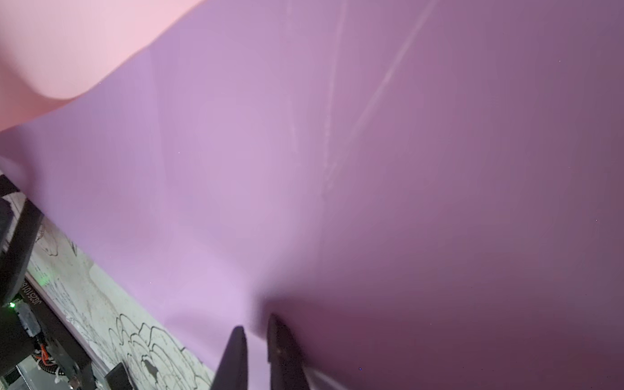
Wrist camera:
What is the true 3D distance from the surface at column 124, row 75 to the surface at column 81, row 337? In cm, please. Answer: 26.2 centimetres
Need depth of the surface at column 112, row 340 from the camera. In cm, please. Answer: 19.4 centimetres
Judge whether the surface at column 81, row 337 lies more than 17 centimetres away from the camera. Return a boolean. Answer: True
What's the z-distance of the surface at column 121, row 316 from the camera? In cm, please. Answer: 16.8 centimetres
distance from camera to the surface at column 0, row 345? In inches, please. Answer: 9.4 inches
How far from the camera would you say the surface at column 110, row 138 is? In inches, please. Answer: 3.3 inches
